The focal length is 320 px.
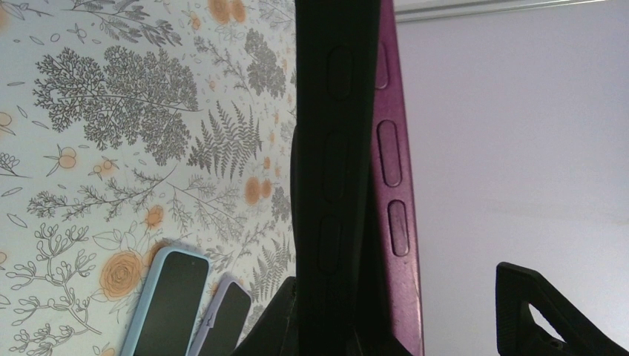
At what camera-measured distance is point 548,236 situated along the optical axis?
648 millimetres

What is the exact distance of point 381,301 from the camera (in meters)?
0.064

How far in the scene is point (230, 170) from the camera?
0.410 metres

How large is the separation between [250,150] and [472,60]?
524 mm

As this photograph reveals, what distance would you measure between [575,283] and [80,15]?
0.865 m

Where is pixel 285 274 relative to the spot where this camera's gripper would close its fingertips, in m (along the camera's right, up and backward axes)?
(-0.056, -0.142, -0.486)

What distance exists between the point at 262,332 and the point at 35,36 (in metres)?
0.255

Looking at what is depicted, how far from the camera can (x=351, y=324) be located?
6.4 cm

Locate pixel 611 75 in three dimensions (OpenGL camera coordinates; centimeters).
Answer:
(55.7, 19.2, -59.9)

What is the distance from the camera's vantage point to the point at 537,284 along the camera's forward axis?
0.112 meters

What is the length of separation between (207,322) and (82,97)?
0.873 feet

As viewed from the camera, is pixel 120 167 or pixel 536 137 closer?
pixel 120 167

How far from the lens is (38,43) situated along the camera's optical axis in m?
0.208

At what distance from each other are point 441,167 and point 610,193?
0.307 meters

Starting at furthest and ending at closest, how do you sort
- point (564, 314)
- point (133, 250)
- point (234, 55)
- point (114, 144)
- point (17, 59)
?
1. point (234, 55)
2. point (133, 250)
3. point (114, 144)
4. point (17, 59)
5. point (564, 314)

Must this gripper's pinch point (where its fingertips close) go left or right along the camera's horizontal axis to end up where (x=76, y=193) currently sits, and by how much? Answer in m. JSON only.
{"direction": "left", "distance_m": 0.177}

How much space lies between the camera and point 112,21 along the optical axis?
0.831 ft

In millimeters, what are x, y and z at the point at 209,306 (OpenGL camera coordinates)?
(-126, -154, -380)

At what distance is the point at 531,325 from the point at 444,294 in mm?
640

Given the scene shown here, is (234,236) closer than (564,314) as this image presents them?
No

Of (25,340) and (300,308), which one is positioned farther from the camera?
(25,340)

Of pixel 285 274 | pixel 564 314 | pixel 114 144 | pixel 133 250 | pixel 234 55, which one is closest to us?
pixel 564 314

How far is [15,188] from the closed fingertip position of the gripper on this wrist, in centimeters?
21.8

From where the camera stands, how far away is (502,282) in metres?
0.127

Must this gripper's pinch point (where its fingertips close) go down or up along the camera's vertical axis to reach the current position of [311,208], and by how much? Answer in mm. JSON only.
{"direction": "up", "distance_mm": 29}

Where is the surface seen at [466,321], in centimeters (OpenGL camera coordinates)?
(33.5, -32.2, -71.0)

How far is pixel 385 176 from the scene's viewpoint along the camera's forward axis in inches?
2.39
